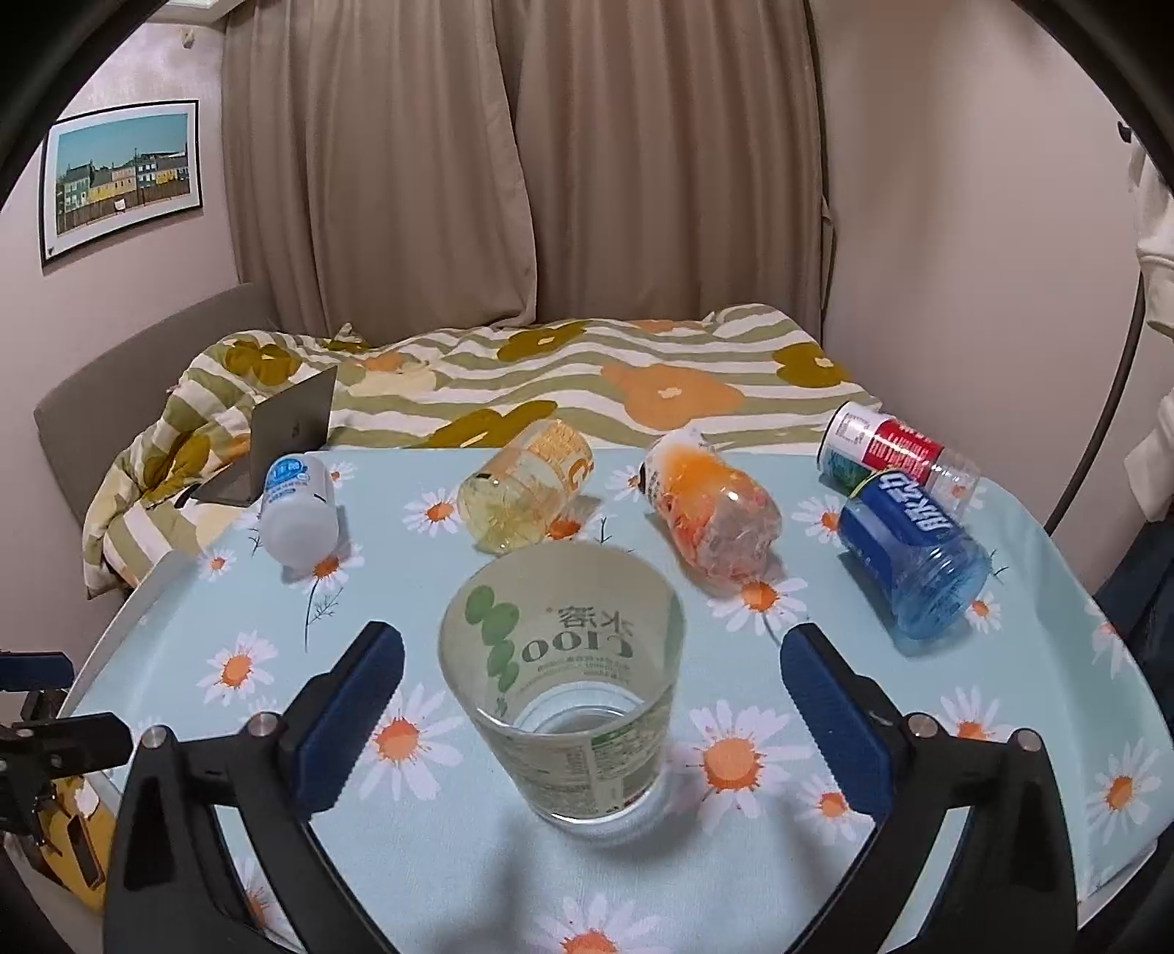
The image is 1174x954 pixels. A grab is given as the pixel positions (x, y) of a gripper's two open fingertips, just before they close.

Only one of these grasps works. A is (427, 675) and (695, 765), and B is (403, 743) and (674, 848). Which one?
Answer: A

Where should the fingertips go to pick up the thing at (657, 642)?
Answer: [[426, 702], [710, 650]]

